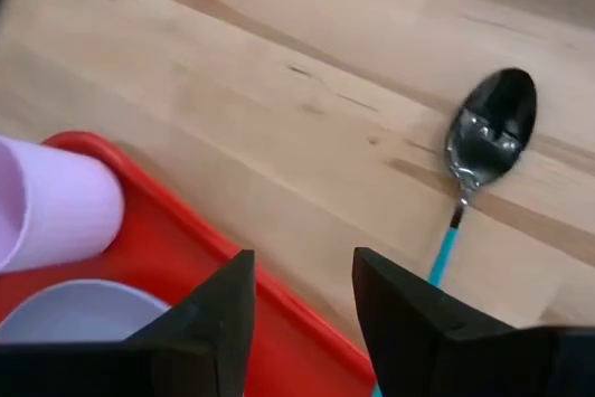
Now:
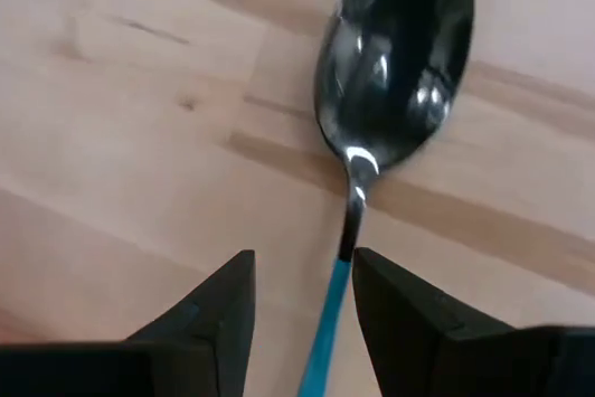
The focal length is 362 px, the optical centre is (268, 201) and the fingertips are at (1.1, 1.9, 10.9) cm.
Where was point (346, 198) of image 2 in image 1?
[457, 199]
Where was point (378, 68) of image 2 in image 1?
[483, 133]
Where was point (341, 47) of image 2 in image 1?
[464, 120]
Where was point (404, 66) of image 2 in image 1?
[497, 133]
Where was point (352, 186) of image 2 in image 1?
[461, 193]
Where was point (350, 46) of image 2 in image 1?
[469, 120]
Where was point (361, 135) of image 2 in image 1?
[470, 165]
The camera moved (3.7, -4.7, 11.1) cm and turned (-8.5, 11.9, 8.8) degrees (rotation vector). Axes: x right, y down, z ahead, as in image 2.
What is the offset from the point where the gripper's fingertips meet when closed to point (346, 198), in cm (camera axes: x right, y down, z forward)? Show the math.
Same point in image 1: (457, 199)
Lens distortion: small
Corrected for the turn = (457, 199) rotated by (8.5, -11.9, -8.8) degrees = (366, 125)
Parallax in y = 125 - 198 = -73 px
Pixels from centre = 125 - 201 = -76 px
Depth = (focal length * move down - pixels from centre * move ahead) / parallax = (362 * (-4.7) - (-76) * 11.1) / (-73) = (-1701.4 - (-843.6)) / (-73) = -857.8 / (-73) = 11.8 cm
Right of the camera = (x - centre x) * depth / focal length = (346 - 268) * 11.8 / 362 = 2.5 cm
Down from the camera = (y - centre y) * depth / focal length = (198 - 201) * 11.8 / 362 = -0.1 cm
Offset = (right, down, depth) - fingertips = (2.5, -0.1, 11.8) - (1.1, 1.9, 10.9) = (1.4, -2.0, 0.9) cm
Would the fingertips close on that exact spot? maybe
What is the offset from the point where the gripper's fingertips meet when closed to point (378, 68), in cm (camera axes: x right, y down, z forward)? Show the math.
Same point in image 1: (483, 133)
Lens distortion: small
Corrected for the turn = (483, 133) rotated by (8.5, -11.9, -8.8) degrees = (382, 59)
Parallax in y = 59 - 68 = -9 px, too small to triangulate
Depth: about 10.3 cm
Right of the camera = (x - centre x) * depth / focal length = (378 - 268) * 10.3 / 362 = 3.1 cm
Down from the camera = (y - centre y) * depth / focal length = (68 - 201) * 10.3 / 362 = -3.8 cm
Offset = (right, down, depth) - fingertips = (3.1, -3.8, 10.3) - (1.1, 1.9, 10.9) = (2.0, -5.7, -0.6) cm
Would the fingertips close on that exact spot? no
